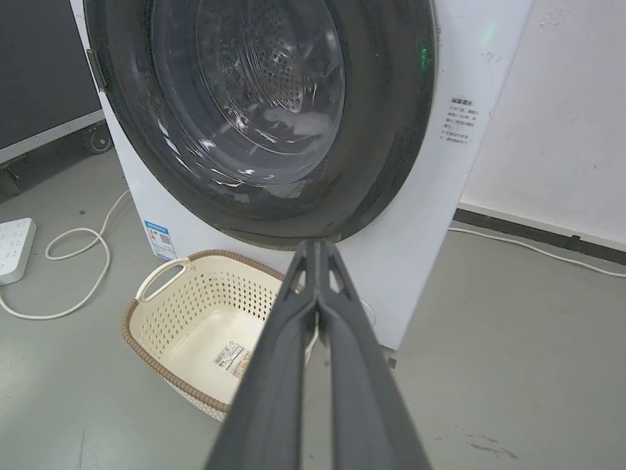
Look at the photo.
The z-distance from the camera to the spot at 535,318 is 28.9 inches.
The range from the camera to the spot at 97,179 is 44.7 inches.
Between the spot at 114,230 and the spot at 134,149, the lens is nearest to the spot at 134,149.
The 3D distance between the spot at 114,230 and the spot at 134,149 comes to 16.9 inches.
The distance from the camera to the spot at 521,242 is 36.7 inches.
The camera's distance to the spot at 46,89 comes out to 38.3 inches.
